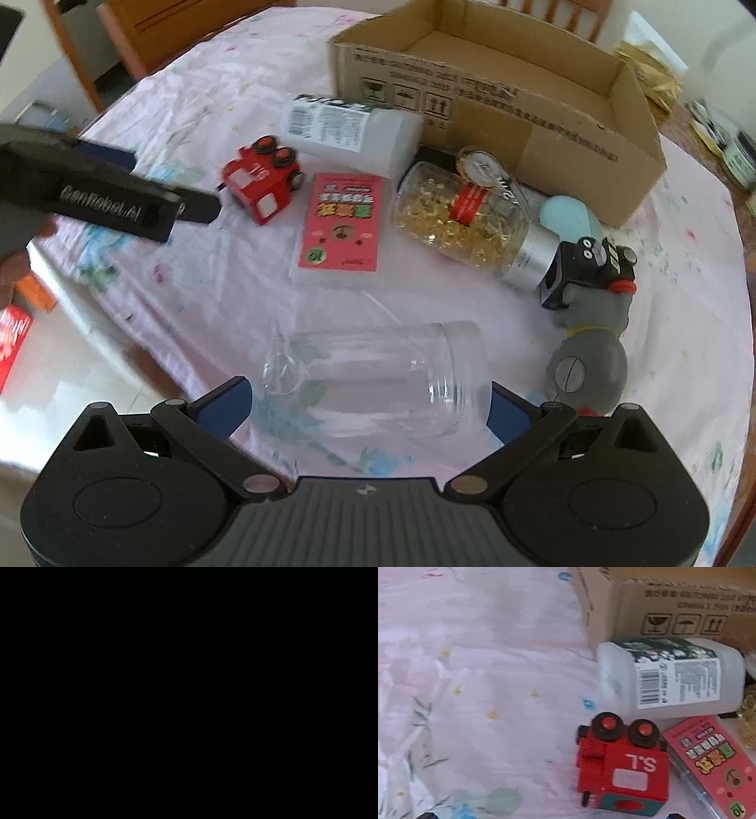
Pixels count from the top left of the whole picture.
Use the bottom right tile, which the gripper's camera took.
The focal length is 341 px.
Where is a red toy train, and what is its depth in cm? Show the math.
Position in the image: (622, 772)
Endpoints: (576, 762), (669, 765)
Apparent span = sqrt((669 - 576)^2 + (765 - 762)^2) = 93 px
Actual span: about 5.0 cm
Distance from the camera = focal length * actual span / apparent span = 341 * 5.0 / 93 = 18.3 cm
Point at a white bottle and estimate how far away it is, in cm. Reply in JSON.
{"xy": [671, 679], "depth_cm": 17.8}
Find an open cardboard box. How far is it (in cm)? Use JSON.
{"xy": [716, 612], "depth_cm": 21.0}
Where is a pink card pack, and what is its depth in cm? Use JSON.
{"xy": [718, 765], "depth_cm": 19.4}
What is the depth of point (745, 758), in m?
0.20
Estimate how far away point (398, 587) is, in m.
0.31
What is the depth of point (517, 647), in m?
0.26
